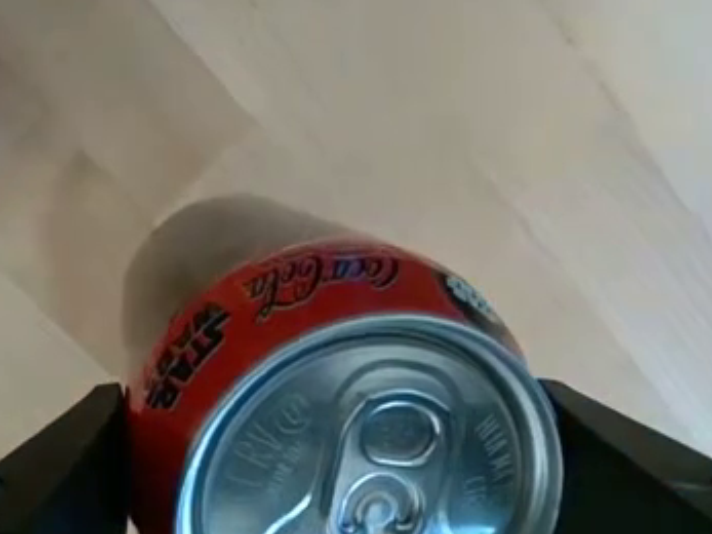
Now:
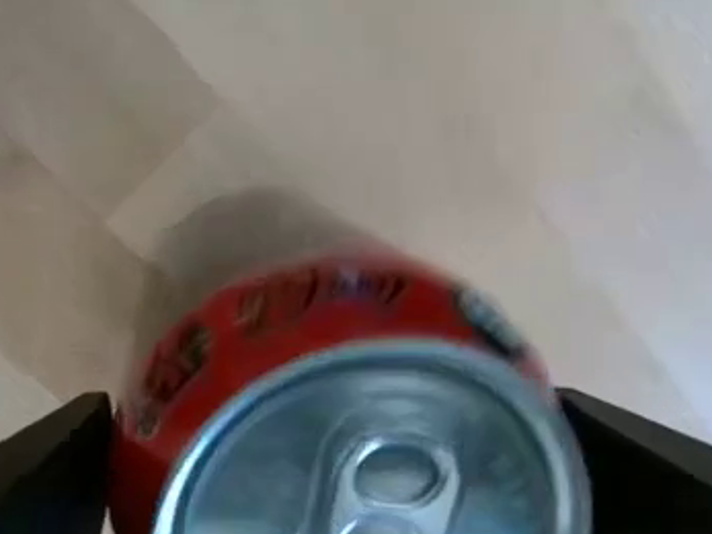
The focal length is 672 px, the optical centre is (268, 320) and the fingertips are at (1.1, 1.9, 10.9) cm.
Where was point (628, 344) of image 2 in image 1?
[602, 343]
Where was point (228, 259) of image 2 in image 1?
[252, 253]
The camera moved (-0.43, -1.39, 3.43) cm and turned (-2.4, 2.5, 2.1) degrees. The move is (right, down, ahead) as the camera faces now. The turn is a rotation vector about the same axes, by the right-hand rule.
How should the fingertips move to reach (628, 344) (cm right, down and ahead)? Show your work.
Match in image 1: (602, 343)
Lens distortion: small
Without the rotation = (602, 343) rotated by (2.4, -2.5, -2.1) degrees = (566, 303)
Parallax in x = 566 - 628 = -62 px
Pixels from centre = 566 - 268 = 298 px
Depth = (focal length × move right - pixels from centre × move ahead) / parallax = (672 × (-0.43) - 298 × 3.43) / (-62) = (-288.96 - 1022.14) / (-62) = -1311.1 / (-62) = 21.1 cm
Right of the camera = (x - centre x) × depth / focal length = (628 - 268) × 21.1 / 672 = 11.3 cm
Down from the camera = (y - centre y) × depth / focal length = (344 - 320) × 21.1 / 672 = 0.8 cm
Offset = (right, down, depth) - fingertips = (11.3, 0.8, 21.1) - (1.1, 1.9, 10.9) = (10.2, -1.1, 10.2) cm
Between the fingers? no
